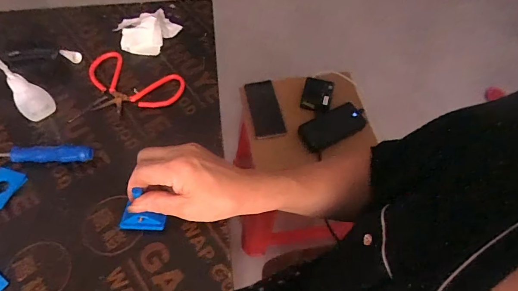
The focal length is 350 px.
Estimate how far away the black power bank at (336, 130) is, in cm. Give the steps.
Edges: (301, 141), (363, 109)
Physical size ≈ 16.0 cm
Size in pixels = √((363 - 301)² + (141 - 109)²) = 70 px
Distance from the camera = focal length × physical size / size in pixels = 350 × 16.0 / 70 = 80.0 cm
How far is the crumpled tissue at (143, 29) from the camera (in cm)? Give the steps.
Edges: (163, 9), (123, 51)
Physical size ≈ 7.9 cm
Size in pixels = √((163 - 123)² + (51 - 9)²) = 58 px
Distance from the camera = focal length × physical size / size in pixels = 350 × 7.9 / 58 = 47.7 cm
